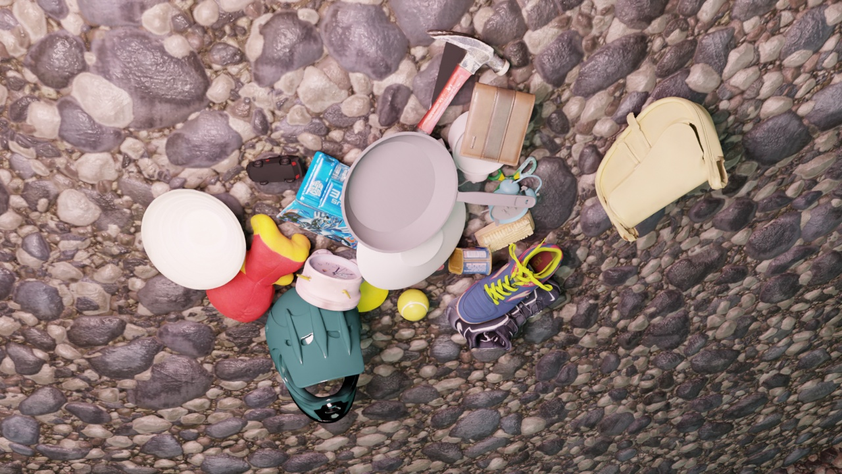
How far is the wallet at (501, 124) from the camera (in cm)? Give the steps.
Edges: (505, 88), (489, 161)
Physical span ~ 11.9 cm
Span in pixels = sqrt((505 - 489)**2 + (161 - 88)**2) = 75 px
Focal length ~ 600 px
Depth = focal length * physical span / span in pixels = 600 * 11.9 / 75 = 95.2 cm
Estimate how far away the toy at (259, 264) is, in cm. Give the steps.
Edges: (275, 221), (219, 312)
Physical span ~ 19.2 cm
Span in pixels = sqrt((275 - 219)**2 + (312 - 221)**2) = 107 px
Depth = focal length * physical span / span in pixels = 600 * 19.2 / 107 = 107.7 cm
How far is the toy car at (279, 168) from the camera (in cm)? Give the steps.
Edges: (246, 172), (303, 166)
Physical span ~ 9.4 cm
Span in pixels = sqrt((303 - 246)**2 + (172 - 166)**2) = 57 px
Depth = focal length * physical span / span in pixels = 600 * 9.4 / 57 = 98.9 cm
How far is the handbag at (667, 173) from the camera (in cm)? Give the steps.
Edges: (597, 197), (714, 127)
Physical span ~ 24.1 cm
Span in pixels = sqrt((714 - 597)**2 + (197 - 127)**2) = 136 px
Depth = focal length * physical span / span in pixels = 600 * 24.1 / 136 = 106.3 cm
